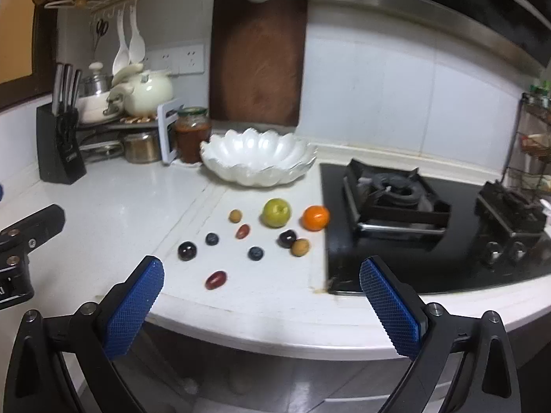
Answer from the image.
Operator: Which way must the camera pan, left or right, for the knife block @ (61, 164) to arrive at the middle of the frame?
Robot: Left
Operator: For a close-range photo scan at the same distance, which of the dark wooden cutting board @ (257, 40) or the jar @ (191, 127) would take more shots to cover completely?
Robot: The dark wooden cutting board
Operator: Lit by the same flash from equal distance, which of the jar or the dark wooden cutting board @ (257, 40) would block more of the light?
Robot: The dark wooden cutting board
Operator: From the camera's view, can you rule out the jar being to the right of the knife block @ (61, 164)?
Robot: No
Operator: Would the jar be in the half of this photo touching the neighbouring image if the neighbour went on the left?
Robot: Yes
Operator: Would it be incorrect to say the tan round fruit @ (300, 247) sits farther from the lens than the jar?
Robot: Yes
